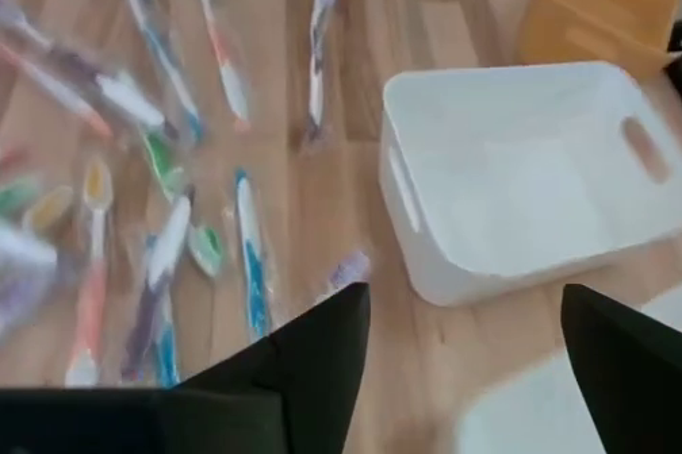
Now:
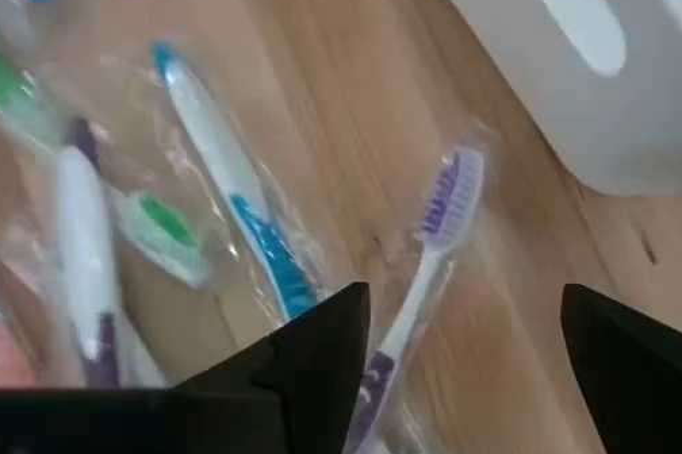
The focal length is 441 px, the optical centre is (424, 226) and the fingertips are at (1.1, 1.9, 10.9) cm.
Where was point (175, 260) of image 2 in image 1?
[208, 260]
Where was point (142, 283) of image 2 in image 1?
[182, 274]
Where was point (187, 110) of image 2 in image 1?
[241, 198]
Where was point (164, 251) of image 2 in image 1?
[205, 254]
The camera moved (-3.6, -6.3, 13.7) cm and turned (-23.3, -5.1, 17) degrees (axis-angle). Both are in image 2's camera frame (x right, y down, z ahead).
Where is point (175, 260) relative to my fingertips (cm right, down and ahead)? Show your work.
In image 1: (208, 260)
Lens distortion: small
Corrected for the turn = (208, 260) rotated by (23.3, 5.1, -17) degrees = (243, 137)
Parallax in y = 137 - 260 = -123 px
Pixels from centre = 137 - 226 = -89 px
Depth = (focal length * move down - pixels from centre * move ahead) / parallax = (441 * (-6.3) - (-89) * 13.7) / (-123) = (-2778.3 - (-1219.3)) / (-123) = -1559 / (-123) = 12.7 cm
Right of the camera = (x - centre x) * depth / focal length = (175 - 424) * 12.7 / 441 = -7.2 cm
Down from the camera = (y - centre y) * depth / focal length = (260 - 226) * 12.7 / 441 = 1.0 cm
From the fingertips = (right, down, depth) - fingertips = (-7.2, 1.0, 12.7) - (1.1, 1.9, 10.9) = (-8.3, -0.9, 1.8) cm
Between the fingers? no
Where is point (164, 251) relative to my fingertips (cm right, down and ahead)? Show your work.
In image 1: (205, 254)
Lens distortion: small
Corrected for the turn = (205, 254) rotated by (23.3, 5.1, -17) degrees = (237, 133)
Parallax in y = 133 - 251 = -118 px
Pixels from centre = 133 - 226 = -93 px
Depth = (focal length * move down - pixels from centre * move ahead) / parallax = (441 * (-6.3) - (-93) * 13.7) / (-118) = (-2778.3 - (-1274.1)) / (-118) = -1504.2 / (-118) = 12.7 cm
Right of the camera = (x - centre x) * depth / focal length = (164 - 424) * 12.7 / 441 = -7.5 cm
Down from the camera = (y - centre y) * depth / focal length = (251 - 226) * 12.7 / 441 = 0.7 cm
From the fingertips = (right, down, depth) - fingertips = (-7.5, 0.7, 12.7) - (1.1, 1.9, 10.9) = (-8.6, -1.2, 1.8) cm
Between the fingers? no
